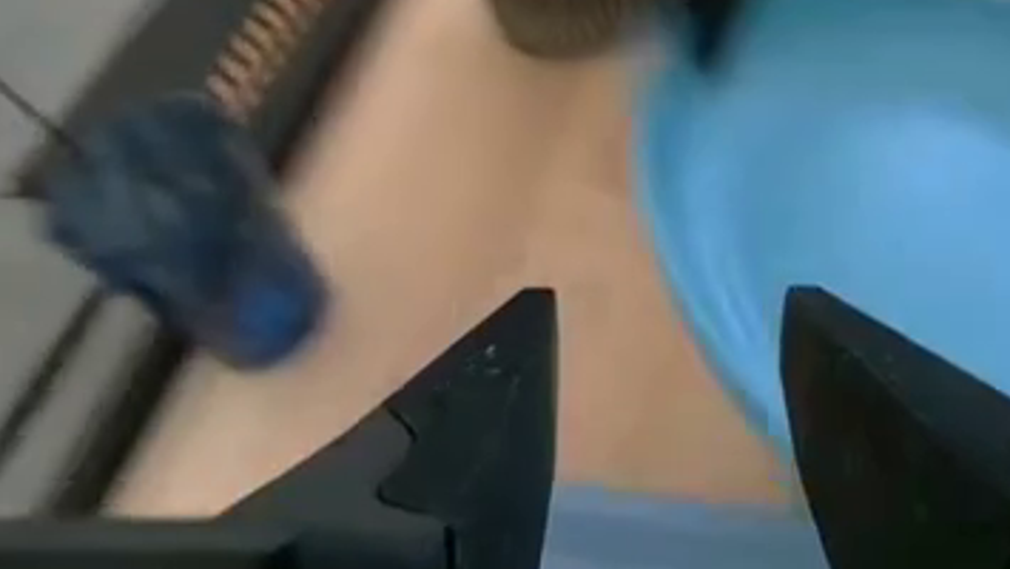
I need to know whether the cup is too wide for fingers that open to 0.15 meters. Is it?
No
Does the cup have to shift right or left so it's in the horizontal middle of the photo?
Right
